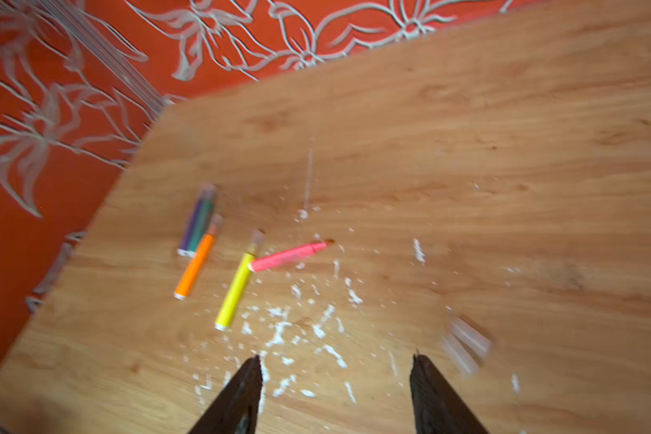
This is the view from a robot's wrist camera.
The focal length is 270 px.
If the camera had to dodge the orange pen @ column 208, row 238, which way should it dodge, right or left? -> right
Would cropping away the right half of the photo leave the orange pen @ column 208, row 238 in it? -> yes
